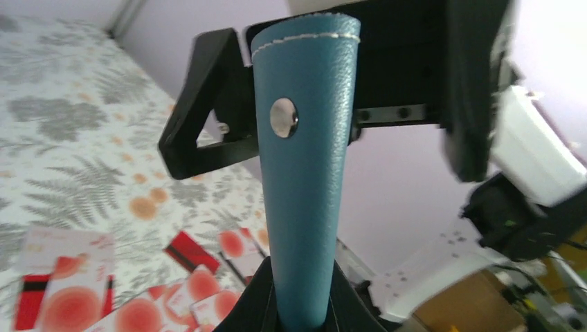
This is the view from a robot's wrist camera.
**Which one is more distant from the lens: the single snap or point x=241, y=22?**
point x=241, y=22

